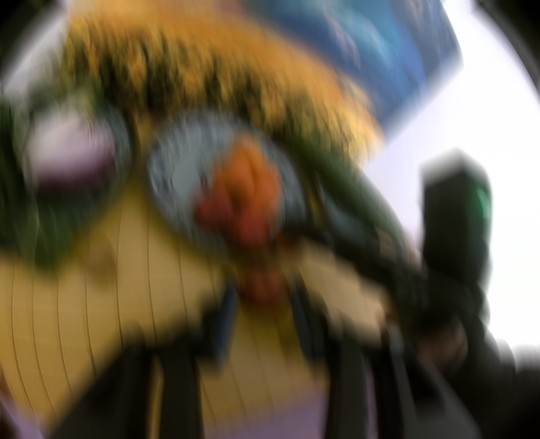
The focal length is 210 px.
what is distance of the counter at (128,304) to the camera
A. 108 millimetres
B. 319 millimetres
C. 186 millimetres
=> A
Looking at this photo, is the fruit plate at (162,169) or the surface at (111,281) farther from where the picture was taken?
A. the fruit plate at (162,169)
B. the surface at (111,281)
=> A
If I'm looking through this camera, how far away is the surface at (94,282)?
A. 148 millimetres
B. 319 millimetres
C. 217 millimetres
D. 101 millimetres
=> D
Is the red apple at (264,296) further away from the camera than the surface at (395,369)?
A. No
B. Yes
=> B
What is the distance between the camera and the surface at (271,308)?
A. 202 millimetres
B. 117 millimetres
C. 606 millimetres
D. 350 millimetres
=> B
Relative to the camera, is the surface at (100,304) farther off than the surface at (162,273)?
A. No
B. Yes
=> A
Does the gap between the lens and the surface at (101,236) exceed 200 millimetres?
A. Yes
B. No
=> B
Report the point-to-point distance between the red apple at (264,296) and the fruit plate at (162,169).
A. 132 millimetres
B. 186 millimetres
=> A
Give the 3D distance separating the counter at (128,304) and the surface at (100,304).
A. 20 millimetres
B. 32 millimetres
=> A
